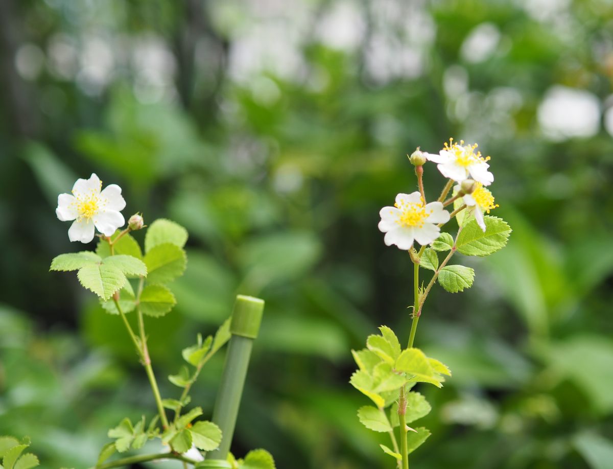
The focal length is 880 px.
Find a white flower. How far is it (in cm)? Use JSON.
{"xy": [411, 220], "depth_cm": 28.7}
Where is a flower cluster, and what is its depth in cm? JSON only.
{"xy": [434, 213], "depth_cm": 28.4}
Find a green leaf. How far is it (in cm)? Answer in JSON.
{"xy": [481, 238], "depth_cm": 30.0}
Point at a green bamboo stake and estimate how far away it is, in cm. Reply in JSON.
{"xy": [236, 368], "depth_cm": 31.9}
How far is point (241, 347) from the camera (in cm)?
31.9
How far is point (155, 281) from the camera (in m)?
0.339
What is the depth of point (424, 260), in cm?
29.9
